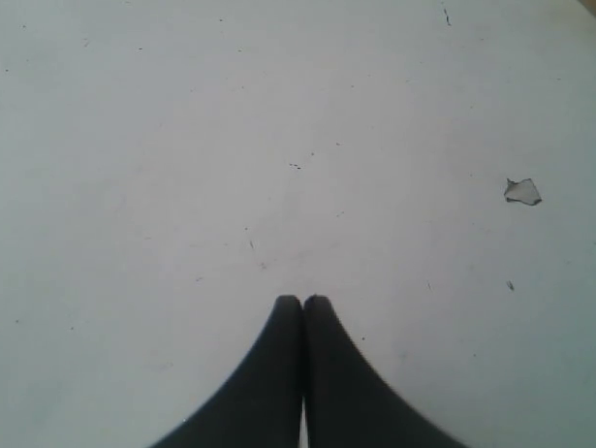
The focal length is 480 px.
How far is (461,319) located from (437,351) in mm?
22

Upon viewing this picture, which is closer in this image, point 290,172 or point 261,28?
point 290,172

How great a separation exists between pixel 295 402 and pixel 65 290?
0.230 m

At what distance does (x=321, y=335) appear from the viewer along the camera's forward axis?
0.096m

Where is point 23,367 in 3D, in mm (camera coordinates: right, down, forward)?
(-135, 70, 241)

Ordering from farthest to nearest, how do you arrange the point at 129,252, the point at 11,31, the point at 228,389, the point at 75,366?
1. the point at 11,31
2. the point at 129,252
3. the point at 75,366
4. the point at 228,389

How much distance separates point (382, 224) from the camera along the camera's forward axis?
0.282 metres

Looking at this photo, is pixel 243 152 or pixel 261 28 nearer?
pixel 243 152

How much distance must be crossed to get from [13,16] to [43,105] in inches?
7.02

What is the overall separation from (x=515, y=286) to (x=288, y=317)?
0.186 m

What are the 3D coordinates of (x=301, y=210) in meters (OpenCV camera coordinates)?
(0.002, -0.008, 0.293)

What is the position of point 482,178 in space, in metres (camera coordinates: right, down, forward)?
(0.115, -0.028, 0.298)

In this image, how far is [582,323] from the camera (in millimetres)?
235

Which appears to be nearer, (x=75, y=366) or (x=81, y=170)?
(x=75, y=366)

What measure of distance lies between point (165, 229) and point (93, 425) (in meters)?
0.112

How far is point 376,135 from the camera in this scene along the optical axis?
1.085 feet

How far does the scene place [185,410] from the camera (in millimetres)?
223

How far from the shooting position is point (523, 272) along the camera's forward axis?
255 millimetres

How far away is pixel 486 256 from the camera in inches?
10.35

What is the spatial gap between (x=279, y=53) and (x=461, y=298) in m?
0.261

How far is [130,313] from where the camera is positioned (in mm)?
256

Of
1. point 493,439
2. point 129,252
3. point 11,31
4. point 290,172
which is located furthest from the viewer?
point 11,31

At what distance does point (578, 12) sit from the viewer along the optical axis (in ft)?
1.355
